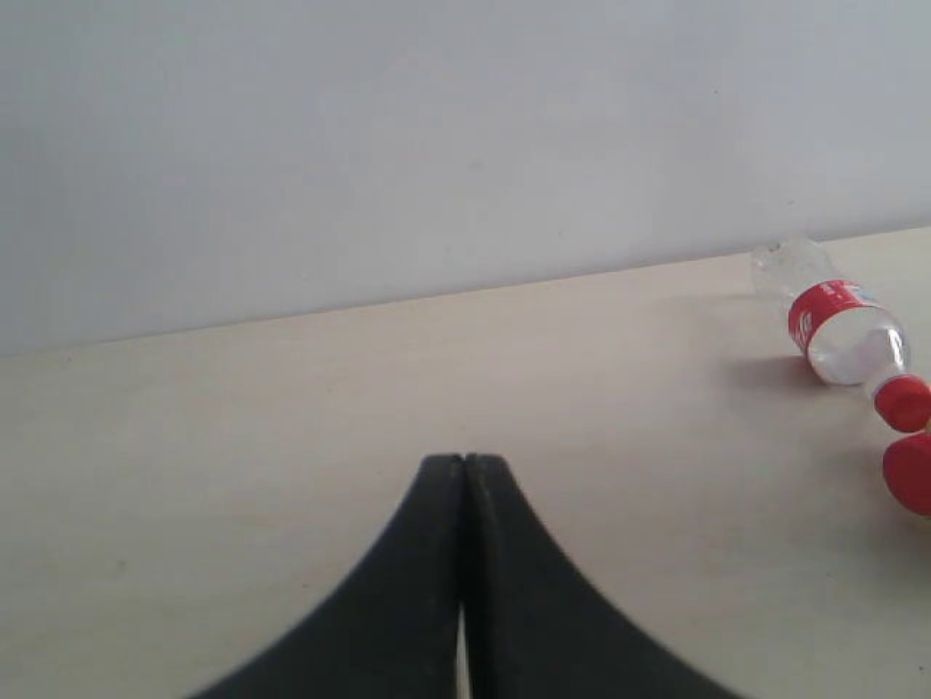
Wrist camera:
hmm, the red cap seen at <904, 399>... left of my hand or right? Right.
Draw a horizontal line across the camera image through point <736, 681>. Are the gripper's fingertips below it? No.
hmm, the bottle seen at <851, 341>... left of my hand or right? Right.
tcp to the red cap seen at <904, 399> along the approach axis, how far 26 centimetres.
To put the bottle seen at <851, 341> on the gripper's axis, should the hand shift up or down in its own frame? Down.
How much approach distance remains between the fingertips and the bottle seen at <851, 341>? 34 centimetres.
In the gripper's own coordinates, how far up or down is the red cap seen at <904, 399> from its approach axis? Down: 11 centimetres.
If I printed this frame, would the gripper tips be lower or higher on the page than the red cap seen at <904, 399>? Lower.
